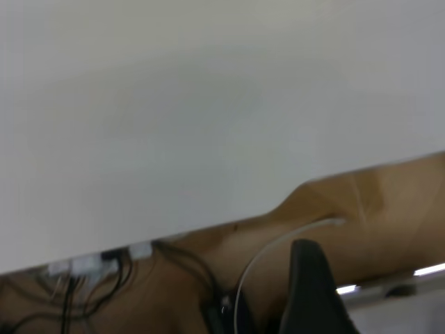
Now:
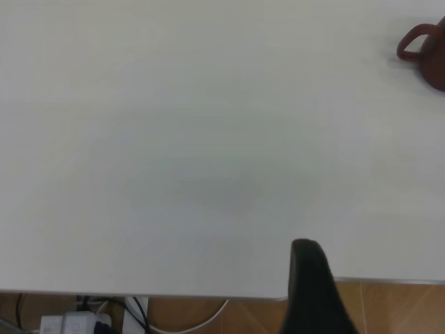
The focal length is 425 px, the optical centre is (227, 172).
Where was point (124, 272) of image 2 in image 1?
[103, 228]
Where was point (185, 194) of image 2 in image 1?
[143, 131]
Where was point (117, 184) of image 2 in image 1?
[65, 138]
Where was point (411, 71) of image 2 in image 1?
out of view
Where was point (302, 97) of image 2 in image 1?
out of view
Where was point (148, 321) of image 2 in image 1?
hidden
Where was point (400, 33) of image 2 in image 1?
out of view
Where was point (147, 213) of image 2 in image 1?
[108, 163]
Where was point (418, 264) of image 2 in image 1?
[398, 144]
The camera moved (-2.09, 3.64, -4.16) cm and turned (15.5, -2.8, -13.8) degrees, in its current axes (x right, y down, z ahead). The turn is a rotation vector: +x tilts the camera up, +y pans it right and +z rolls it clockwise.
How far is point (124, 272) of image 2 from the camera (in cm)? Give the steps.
Match in image 1: (103, 228)
Lens distortion: small
Without the rotation = (103, 228) rotated by (-15.5, 2.8, 13.8) degrees = (93, 318)
Parallax in y = 318 - 272 = 46 px
Pixels from centre = 318 - 172 = 146 px
Depth = (focal length * move down - pixels from centre * move ahead) / parallax = (425 * 3.64 - 146 * (-4.16)) / 46 = (1547 - (-607.36)) / 46 = 2154.36 / 46 = 46.8 cm
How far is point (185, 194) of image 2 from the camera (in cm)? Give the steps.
Match in image 1: (143, 131)
Lens distortion: small
Without the rotation = (143, 131) rotated by (-15.5, 2.8, 13.8) degrees = (162, 229)
Parallax in y = 229 - 194 = 35 px
Pixels from centre = 229 - 172 = 57 px
Depth = (focal length * move down - pixels from centre * move ahead) / parallax = (425 * 3.64 - 57 * (-4.16)) / 35 = (1547 - (-237.12)) / 35 = 1784.12 / 35 = 51.0 cm
